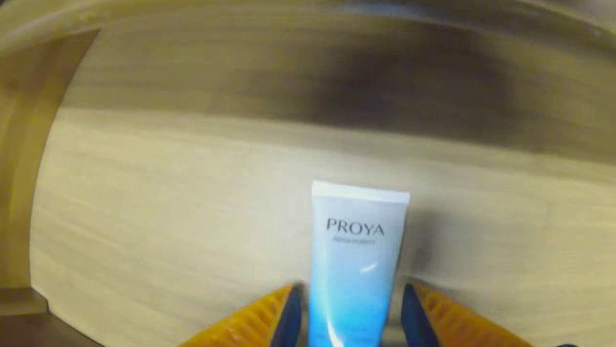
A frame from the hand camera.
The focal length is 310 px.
The open drawer near <149, 203> and the tube near <353, 290>: distance, in m?
=> 0.122 m.
Camera-to-tube near <353, 290> range, in m?
=> 0.107 m.
Could you work out the distance between point <97, 164> and point <504, 101>, in m?
=> 0.249 m.
In this picture, how far from the camera is the open drawer near <149, 203>, in m?
=> 0.159 m.
Estimate how far from the lens point <504, 101> is. Report lengths in m.
=> 0.137 m.
camera to point <319, 331> distance pls
Report lengths in m.
=> 0.111 m.
What's farther from the viewpoint: point <473, 297> or point <97, 164>?
=> Point <97, 164>.
